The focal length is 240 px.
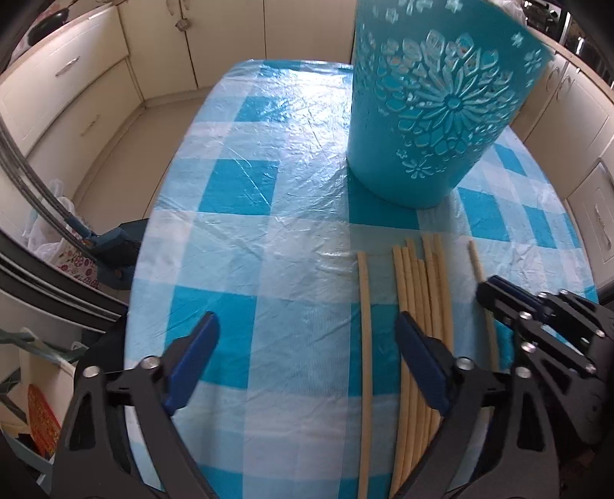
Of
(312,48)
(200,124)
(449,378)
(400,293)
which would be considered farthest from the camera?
(312,48)

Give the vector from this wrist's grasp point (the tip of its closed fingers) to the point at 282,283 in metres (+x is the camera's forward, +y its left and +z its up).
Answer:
(0.012, 0.014, 0.014)

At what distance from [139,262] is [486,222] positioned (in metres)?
0.292

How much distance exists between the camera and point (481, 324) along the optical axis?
0.430 ft

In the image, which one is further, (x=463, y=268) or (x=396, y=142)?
(x=463, y=268)

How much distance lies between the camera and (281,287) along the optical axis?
14.1cm

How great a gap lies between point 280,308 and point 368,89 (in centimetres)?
13.9

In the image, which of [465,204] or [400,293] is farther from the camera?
[465,204]

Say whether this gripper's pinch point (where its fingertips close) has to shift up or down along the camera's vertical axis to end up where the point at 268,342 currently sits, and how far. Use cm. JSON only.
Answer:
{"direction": "down", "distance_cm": 1.8}

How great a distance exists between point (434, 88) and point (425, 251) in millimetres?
111

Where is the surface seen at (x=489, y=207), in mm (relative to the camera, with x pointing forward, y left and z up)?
(181, -185, 42)

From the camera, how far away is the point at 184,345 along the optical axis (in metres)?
0.080

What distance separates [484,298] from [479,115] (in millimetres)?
121

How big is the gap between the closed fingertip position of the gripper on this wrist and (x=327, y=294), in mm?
19

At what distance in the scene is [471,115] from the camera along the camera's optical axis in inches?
3.23

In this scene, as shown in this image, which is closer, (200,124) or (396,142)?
(396,142)

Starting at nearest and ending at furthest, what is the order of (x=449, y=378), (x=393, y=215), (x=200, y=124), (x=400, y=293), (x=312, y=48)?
1. (x=449, y=378)
2. (x=400, y=293)
3. (x=393, y=215)
4. (x=200, y=124)
5. (x=312, y=48)

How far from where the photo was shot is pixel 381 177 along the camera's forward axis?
0.157m

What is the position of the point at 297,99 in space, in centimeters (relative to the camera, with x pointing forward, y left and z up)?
(23.0, 0.8, 17.0)

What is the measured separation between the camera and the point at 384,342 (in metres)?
0.128

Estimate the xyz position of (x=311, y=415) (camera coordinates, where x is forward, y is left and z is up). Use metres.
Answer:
(0.107, -0.003, -0.092)

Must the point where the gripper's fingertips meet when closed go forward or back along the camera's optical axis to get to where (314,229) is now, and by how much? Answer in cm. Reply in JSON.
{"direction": "forward", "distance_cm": 3.0}

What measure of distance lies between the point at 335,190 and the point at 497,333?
0.172m

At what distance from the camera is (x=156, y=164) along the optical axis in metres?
0.770

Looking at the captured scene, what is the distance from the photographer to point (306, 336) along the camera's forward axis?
129 millimetres

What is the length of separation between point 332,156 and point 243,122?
0.328 ft

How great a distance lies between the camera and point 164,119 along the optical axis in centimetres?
90.2
